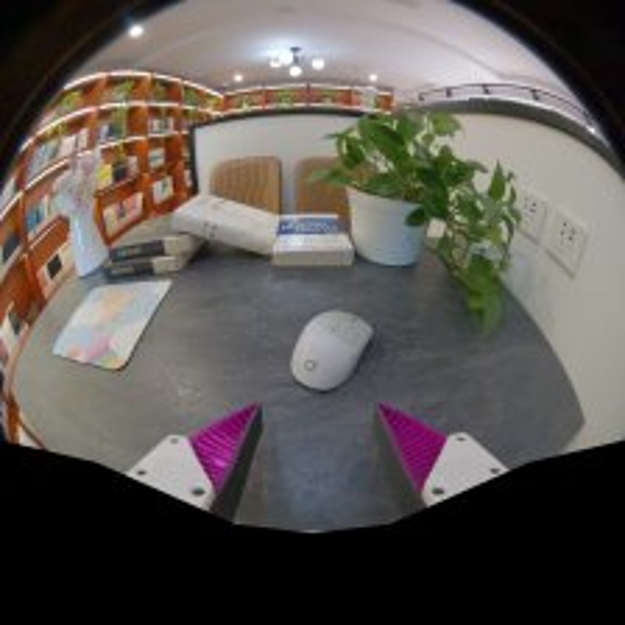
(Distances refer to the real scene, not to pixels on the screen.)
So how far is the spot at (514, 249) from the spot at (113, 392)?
About 722mm.
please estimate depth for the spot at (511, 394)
About 208mm.
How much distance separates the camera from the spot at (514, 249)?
About 363mm.
